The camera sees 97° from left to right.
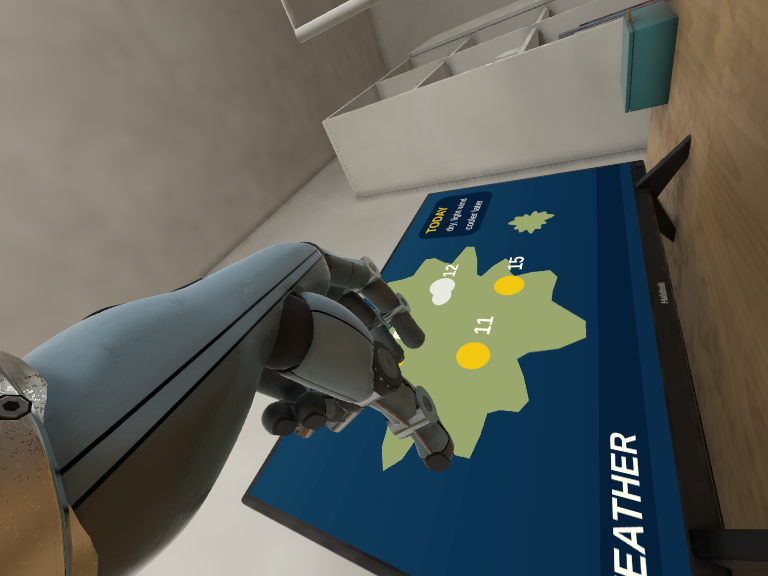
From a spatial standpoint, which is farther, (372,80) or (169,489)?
(372,80)

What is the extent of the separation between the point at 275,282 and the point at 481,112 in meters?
1.190

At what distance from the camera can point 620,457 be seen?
11.67 inches

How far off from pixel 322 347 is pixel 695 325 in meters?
0.588

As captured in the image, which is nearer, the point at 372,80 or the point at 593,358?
the point at 593,358

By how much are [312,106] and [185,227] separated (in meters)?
1.139

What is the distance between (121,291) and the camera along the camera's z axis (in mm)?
1228

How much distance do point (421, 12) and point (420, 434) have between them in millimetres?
3097

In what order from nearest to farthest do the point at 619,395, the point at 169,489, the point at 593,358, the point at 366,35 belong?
1. the point at 169,489
2. the point at 619,395
3. the point at 593,358
4. the point at 366,35

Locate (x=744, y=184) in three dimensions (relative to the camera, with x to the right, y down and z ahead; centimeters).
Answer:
(34.4, -9.9, 32.2)

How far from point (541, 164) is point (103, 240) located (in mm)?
1529

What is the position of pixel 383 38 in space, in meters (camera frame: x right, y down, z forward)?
(-0.004, -1.963, 2.658)

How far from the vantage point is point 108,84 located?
1.194 m

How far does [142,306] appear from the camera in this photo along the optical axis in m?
0.070

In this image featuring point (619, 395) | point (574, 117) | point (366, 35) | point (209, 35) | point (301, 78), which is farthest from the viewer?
point (366, 35)

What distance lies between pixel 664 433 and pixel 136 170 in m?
1.627

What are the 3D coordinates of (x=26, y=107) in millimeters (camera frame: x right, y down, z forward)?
(-1081, -546, 1021)

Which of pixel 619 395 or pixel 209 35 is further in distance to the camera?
pixel 209 35

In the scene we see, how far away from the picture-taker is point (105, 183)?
3.894 ft

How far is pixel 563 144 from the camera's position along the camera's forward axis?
1062mm

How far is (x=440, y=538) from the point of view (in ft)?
0.982

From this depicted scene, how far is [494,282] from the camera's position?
0.521 meters

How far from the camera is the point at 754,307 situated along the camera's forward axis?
302mm
